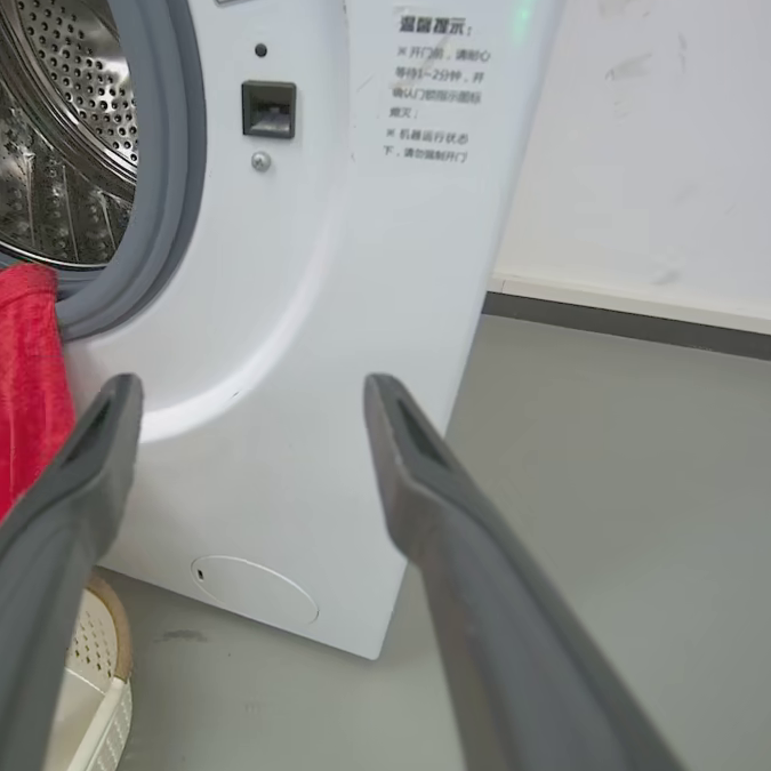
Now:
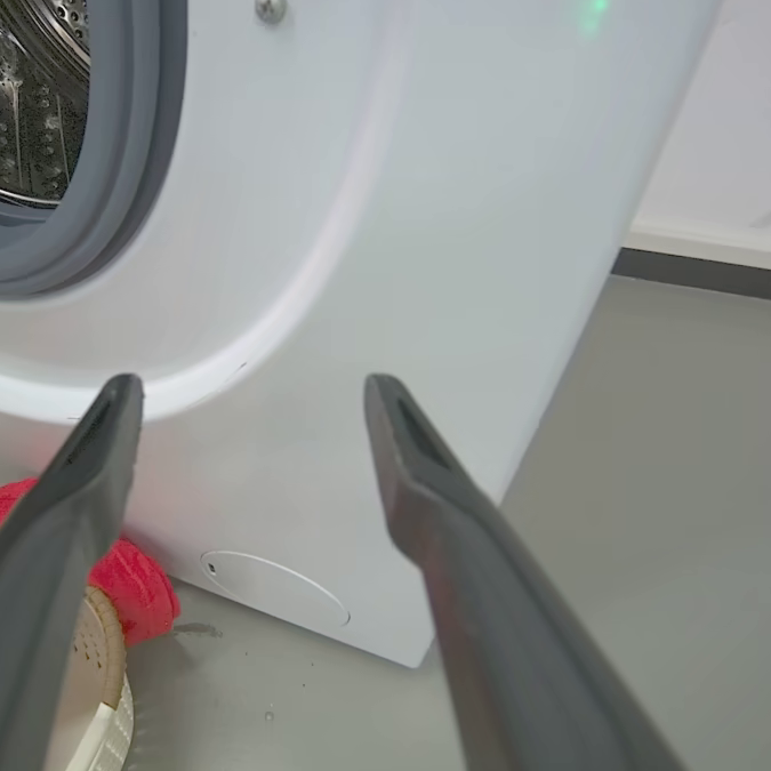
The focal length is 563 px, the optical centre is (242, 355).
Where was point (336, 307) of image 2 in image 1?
[304, 352]
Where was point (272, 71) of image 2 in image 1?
[262, 198]
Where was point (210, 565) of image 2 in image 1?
[199, 572]
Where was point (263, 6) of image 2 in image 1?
[256, 162]
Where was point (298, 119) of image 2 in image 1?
[279, 227]
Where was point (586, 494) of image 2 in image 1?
[519, 512]
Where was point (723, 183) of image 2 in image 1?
[630, 248]
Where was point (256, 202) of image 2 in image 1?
[248, 278]
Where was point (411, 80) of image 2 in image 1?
[349, 215]
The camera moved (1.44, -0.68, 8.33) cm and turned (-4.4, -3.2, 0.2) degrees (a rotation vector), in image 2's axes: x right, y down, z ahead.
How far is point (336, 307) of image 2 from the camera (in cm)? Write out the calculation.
Same point in image 1: (304, 352)
Lens distortion: small
Corrected for the turn = (304, 352) rotated by (4.4, 3.2, -0.2) degrees = (336, 308)
Parallax in y = 308 - 307 = 1 px, too small to triangulate
Estimated depth ≈ 19.6 cm
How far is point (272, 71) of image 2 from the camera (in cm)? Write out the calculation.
Same point in image 1: (262, 198)
Lens distortion: small
Corrected for the turn = (262, 198) rotated by (4.4, 3.2, -0.2) degrees = (294, 149)
Parallax in y = 149 - 71 = 78 px
Pixels from centre = 149 - 355 = -206 px
Depth = (focal length × move down - pixels from centre × move ahead) / parallax = (563 × (-0.68) - (-206) × 8.33) / 78 = (-382.84 - (-1715.98)) / 78 = 1333.14 / 78 = 17.1 cm
